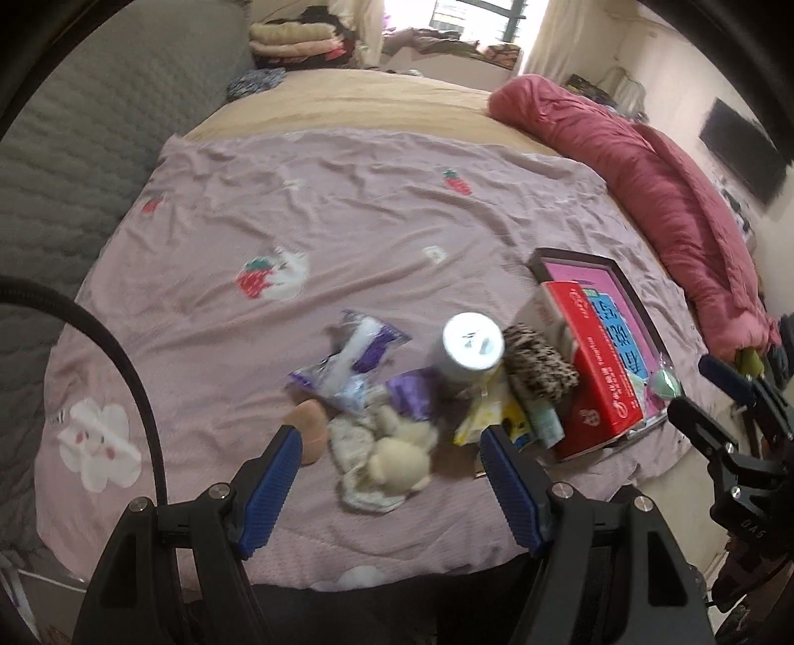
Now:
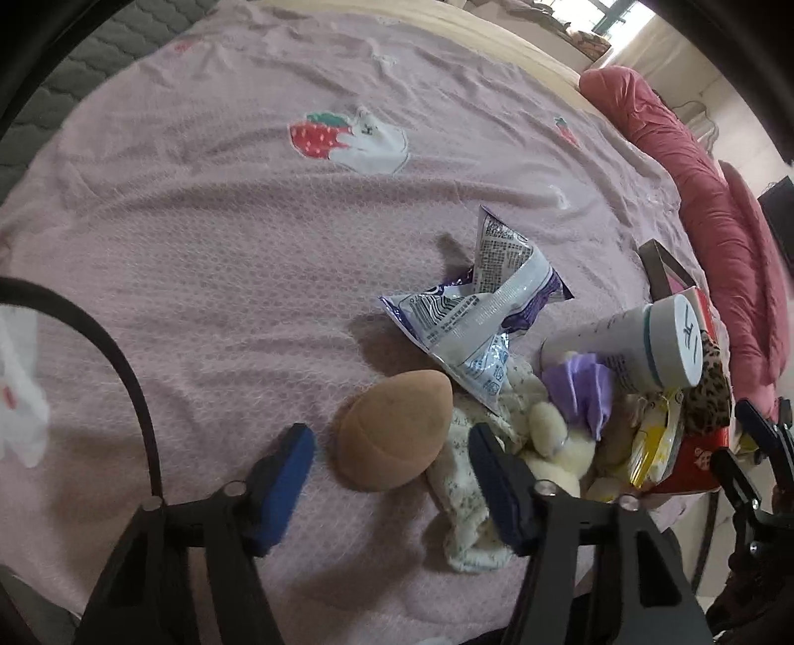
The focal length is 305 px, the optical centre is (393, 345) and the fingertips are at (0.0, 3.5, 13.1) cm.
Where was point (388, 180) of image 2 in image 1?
[294, 302]
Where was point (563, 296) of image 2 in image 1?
[403, 340]
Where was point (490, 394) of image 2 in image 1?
[357, 407]
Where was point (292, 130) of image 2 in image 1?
[238, 281]
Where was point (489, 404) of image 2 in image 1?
[358, 412]
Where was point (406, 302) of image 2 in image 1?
[305, 371]
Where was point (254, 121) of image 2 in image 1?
[216, 278]
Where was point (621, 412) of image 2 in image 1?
[463, 398]
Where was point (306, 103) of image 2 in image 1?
[243, 255]
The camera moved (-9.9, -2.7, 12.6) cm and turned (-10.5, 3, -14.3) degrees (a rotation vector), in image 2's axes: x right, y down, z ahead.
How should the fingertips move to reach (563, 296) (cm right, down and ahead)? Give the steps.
Match in image 1: (403, 340)
Lens distortion: too large to triangulate
Depth ≈ 16.0 cm
Right of the camera ≈ 10.2 cm
Down from the camera ≈ -2.9 cm
From the fingertips = (right, down, depth) - fingertips = (10.2, -2.9, 16.0) - (0.0, 3.5, 13.1) = (10.2, -6.4, 2.9) cm
Between the fingers? no
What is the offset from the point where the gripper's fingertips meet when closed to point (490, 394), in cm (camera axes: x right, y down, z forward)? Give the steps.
Match in image 1: (357, 407)
Lens distortion: small
Corrected for the turn = (357, 407) rotated by (10.5, -3, 14.3) degrees = (334, 338)
Disparity in x = 334 - 490 = -156 px
Pixels from centre = 334 - 393 = -59 px
Depth = (focal length × move right - pixels from centre × move ahead) / disparity = (305 × (-9.9) - (-59) × 12.6) / (-156) = (-3019.5 - (-743.4)) / (-156) = -2276.1 / (-156) = 14.6 cm
Right of the camera ≈ 4.9 cm
Down from the camera ≈ 2.5 cm
From the fingertips = (right, down, depth) - fingertips = (4.9, 2.5, 14.6) - (0.0, 3.5, 13.1) = (4.9, -1.0, 1.5) cm
Between the fingers? no
